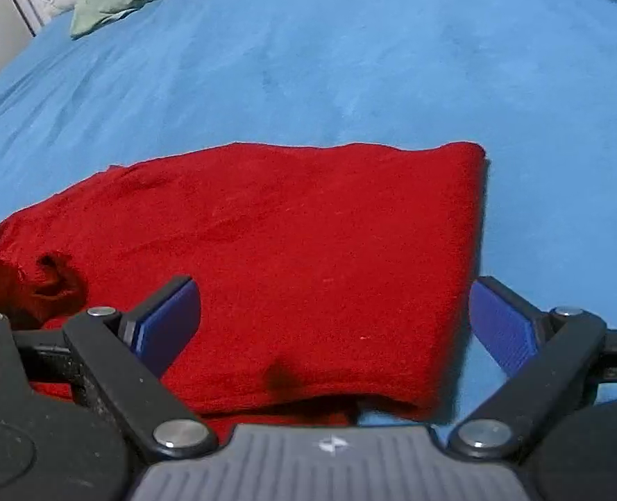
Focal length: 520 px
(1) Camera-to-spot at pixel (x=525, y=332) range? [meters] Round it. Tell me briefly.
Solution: It's about 0.10 m away.
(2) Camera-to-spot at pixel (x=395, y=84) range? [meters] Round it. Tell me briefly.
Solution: It's about 0.36 m away.
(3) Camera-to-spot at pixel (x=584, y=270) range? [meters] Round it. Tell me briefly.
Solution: It's about 0.18 m away.
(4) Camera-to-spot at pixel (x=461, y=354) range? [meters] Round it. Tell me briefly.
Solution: It's about 0.17 m away.
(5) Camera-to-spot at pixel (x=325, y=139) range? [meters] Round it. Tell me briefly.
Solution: It's about 0.34 m away.
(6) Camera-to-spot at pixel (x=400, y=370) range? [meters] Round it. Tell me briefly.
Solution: It's about 0.16 m away.
